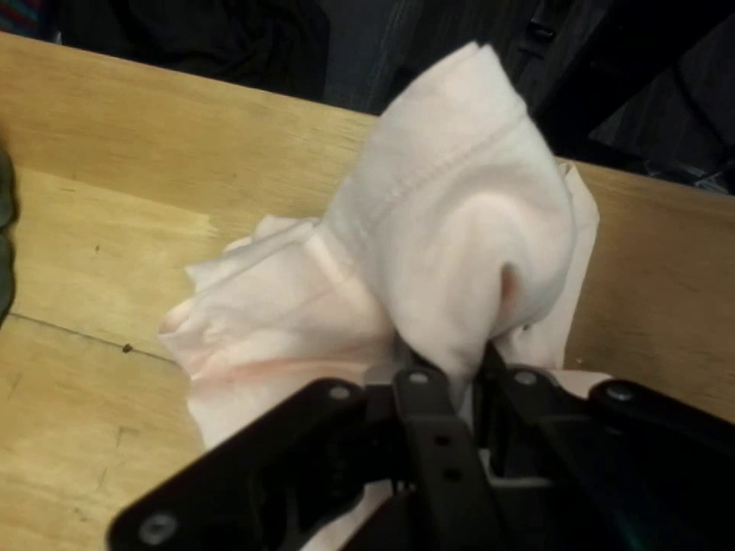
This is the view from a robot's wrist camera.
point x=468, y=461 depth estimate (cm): 9.4
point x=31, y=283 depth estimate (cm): 28.8
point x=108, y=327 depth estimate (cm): 28.4
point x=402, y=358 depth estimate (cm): 15.3
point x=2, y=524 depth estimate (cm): 28.7
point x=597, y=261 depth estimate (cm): 26.3
